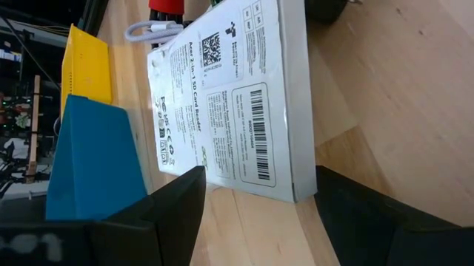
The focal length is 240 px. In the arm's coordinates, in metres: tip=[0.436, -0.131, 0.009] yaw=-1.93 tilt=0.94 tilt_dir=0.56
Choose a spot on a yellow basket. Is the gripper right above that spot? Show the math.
Yellow basket: pixel (86, 67)
Where the gripper would land: (261, 177)
Error right in the picture ~ -0.355 m
Error up in the picture ~ 0.170 m
Picture right, in the arm's axes = (cos(yaw), sin(yaw)) = (cos(-1.93), sin(-1.93)) = (-0.352, -0.936)
Picture up, in the arm's axes = (-sin(yaw), cos(yaw)) = (0.936, -0.352)
Move = error right * picture right + error up * picture up = -0.355 * (-0.352, -0.936) + 0.170 * (0.936, -0.352) = (0.284, 0.272) m
Goal = tip + move = (0.436, -0.131) + (0.284, 0.272) = (0.720, 0.141) m
Distance to move = sqrt(0.284**2 + 0.272**2) = 0.393 m
Lined up (within 0.02 m)? 0.393 >= 0.02, so no
